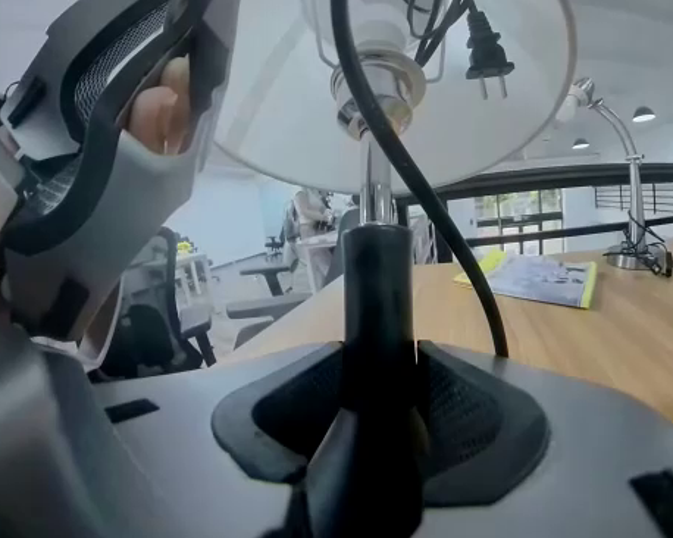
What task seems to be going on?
Gripping and handling a lamp.
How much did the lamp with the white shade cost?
I can't tell the lamp's price from the photo.
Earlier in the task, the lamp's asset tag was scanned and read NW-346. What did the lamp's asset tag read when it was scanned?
The lamp's asset tag read NW-346.
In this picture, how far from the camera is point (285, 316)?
approximately 459 mm
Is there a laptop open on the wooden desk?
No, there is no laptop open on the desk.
